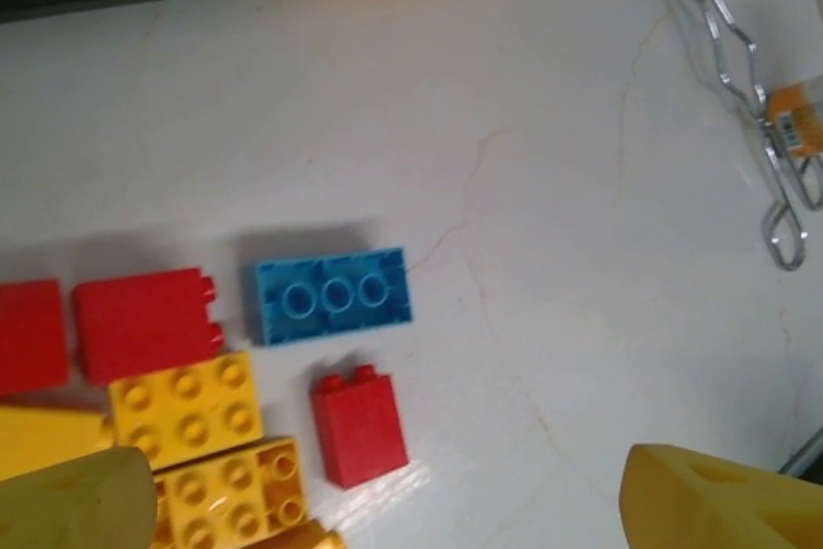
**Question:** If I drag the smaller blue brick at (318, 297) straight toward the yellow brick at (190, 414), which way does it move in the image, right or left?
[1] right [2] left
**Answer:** 2

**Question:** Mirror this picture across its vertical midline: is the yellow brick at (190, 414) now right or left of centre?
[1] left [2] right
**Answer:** 2

